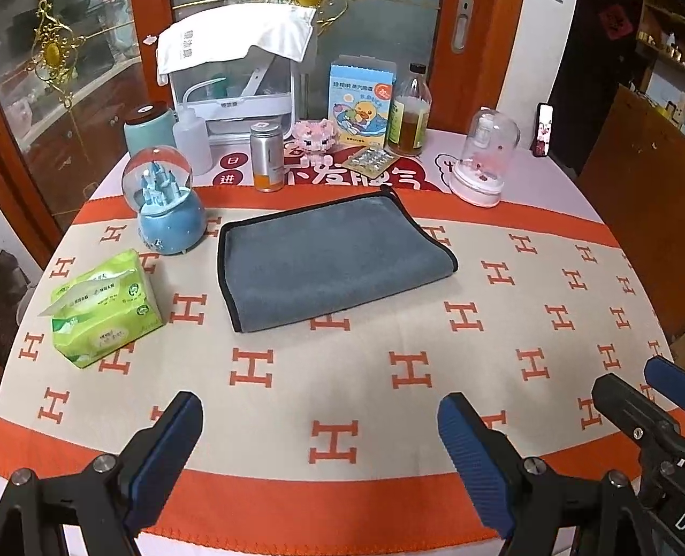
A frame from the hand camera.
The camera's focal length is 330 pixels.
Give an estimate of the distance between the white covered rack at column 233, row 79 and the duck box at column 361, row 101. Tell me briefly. Estimated: 26 cm.
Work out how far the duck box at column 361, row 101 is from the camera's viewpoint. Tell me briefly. It's roughly 58 cm from the lens.
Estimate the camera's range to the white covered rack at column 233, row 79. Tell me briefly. Roughly 54 cm.
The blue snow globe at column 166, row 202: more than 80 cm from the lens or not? No
